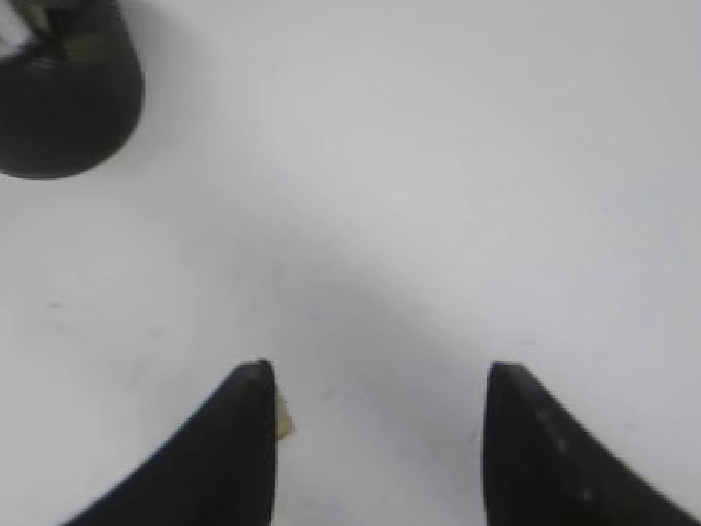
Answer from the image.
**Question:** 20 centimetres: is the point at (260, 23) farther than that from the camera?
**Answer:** yes

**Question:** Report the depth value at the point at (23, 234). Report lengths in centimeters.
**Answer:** about 31.1 centimetres

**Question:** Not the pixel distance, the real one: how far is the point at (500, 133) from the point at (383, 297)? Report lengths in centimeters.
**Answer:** about 9.5 centimetres

